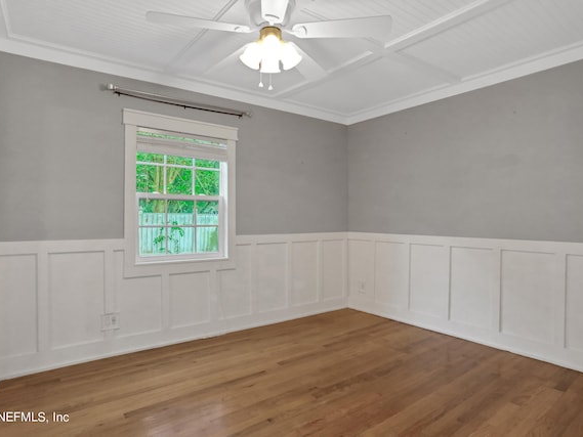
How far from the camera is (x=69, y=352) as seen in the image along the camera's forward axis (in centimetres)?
296

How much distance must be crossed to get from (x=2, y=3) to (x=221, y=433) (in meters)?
2.96

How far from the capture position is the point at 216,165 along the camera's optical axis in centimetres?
390

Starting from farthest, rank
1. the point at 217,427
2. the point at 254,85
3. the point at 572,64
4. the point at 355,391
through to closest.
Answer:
the point at 254,85, the point at 572,64, the point at 355,391, the point at 217,427

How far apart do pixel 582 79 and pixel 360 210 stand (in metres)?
2.53

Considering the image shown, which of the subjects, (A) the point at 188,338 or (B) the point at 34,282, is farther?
(A) the point at 188,338

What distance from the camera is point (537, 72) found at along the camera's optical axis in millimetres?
3222

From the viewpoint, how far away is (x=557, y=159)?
10.3 ft

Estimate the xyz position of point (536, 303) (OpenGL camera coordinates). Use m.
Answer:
(2.12, -0.74, -3.24)

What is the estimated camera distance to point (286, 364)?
3.02 metres

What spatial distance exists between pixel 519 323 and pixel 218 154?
326 cm

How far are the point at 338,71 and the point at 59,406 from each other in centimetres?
336

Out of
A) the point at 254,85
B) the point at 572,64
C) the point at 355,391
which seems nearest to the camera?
the point at 355,391

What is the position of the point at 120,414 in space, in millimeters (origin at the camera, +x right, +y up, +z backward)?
(-1046, -1200, -2222)

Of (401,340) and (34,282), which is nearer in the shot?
(34,282)

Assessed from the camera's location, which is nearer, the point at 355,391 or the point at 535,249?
the point at 355,391

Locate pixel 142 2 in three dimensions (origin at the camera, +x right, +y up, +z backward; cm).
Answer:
(-94, 136, -229)

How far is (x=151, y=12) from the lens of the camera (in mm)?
1868

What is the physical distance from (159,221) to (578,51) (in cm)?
384

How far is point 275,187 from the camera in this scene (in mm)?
4239

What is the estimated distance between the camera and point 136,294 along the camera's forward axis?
3.30 m

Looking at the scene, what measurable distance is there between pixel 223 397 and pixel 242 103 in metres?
2.89

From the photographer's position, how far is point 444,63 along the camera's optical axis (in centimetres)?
326
